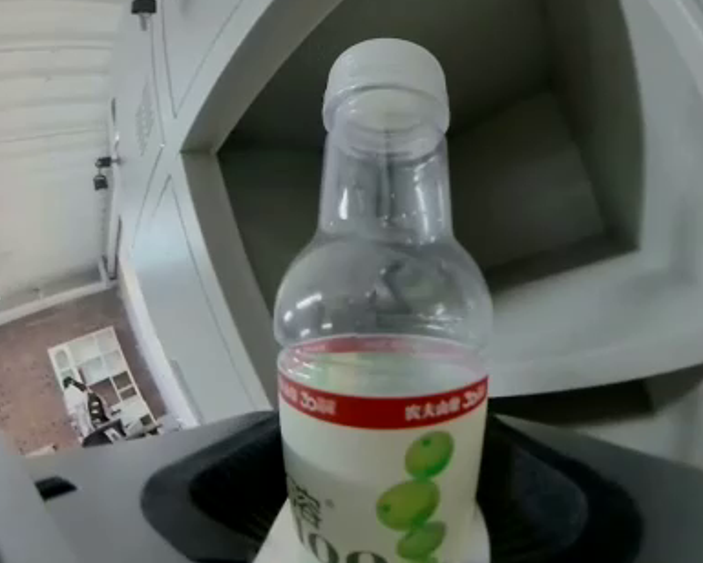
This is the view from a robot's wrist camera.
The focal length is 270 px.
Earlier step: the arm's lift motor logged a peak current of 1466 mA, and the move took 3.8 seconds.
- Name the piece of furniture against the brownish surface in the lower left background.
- A white shelving unit
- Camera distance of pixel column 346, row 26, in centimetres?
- 12.0 cm
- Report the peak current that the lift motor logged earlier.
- The lift motor logged a peak current of 1466 mA.
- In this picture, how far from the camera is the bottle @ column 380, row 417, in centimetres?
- 5.6 cm
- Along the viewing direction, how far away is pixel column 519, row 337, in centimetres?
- 14.9 cm
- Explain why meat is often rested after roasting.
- Resting lets the juices settle back through the meat, so less is lost when it is cut.
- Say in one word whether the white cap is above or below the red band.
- Above
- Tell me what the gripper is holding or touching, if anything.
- The gripper is holding a clear plastic bottle with a printed label.
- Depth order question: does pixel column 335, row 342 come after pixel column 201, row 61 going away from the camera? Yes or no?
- no
